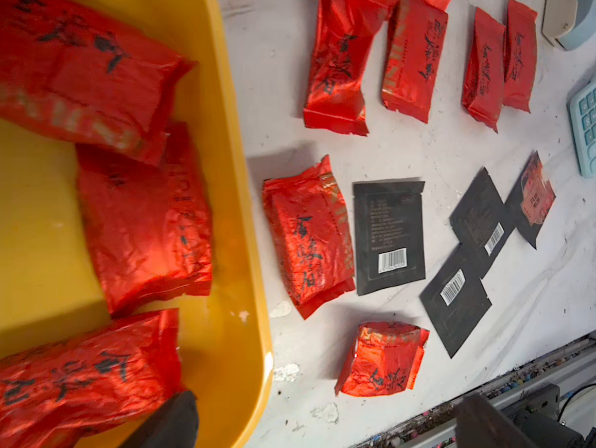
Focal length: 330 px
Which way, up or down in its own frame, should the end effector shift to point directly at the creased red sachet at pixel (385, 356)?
Down
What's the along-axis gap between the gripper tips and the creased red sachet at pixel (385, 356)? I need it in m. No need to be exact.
0.13 m
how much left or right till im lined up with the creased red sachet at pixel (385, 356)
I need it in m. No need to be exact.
Right: 0.04 m
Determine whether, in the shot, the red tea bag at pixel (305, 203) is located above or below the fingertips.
Above
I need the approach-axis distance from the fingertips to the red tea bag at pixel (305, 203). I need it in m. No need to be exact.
0.14 m
